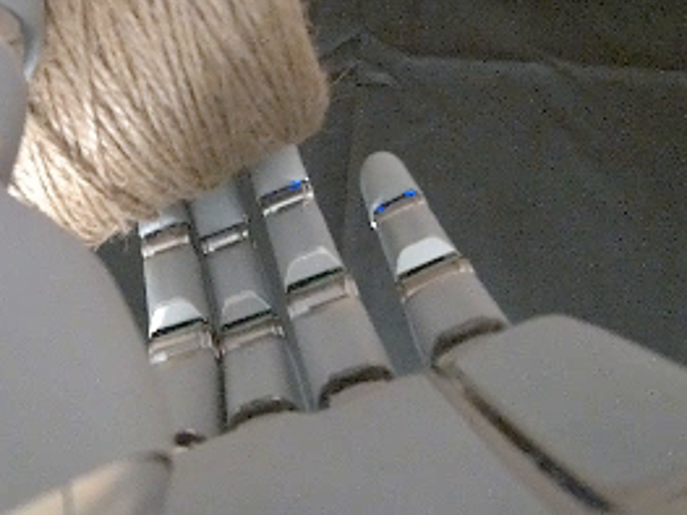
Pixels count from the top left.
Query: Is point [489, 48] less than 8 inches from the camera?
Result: no
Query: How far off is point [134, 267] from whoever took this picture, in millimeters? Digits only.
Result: 404
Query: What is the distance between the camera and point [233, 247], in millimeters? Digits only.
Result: 135
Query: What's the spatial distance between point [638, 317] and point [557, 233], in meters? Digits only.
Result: 0.062
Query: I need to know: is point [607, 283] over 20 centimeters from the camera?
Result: yes
